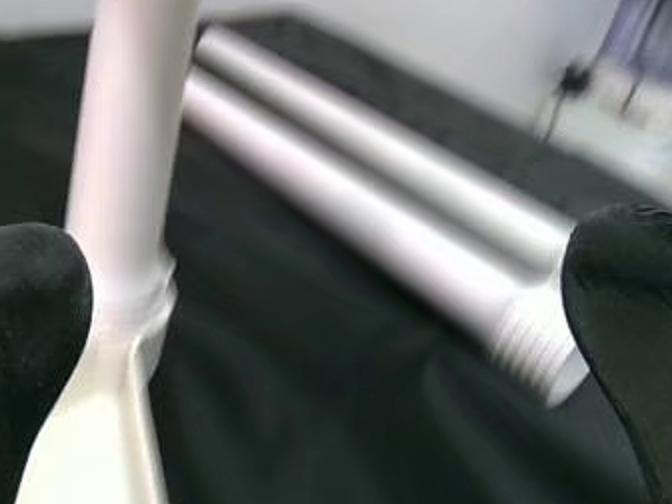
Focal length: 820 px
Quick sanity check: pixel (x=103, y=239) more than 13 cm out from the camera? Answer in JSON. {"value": true}
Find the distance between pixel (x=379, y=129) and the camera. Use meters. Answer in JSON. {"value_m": 0.516}
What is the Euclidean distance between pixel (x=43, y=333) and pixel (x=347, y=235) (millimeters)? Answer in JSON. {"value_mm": 357}
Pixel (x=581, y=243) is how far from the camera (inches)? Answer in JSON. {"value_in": 4.1}
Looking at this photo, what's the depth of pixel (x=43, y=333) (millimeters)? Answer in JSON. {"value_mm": 83}
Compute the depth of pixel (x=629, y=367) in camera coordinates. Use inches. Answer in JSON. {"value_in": 3.6}
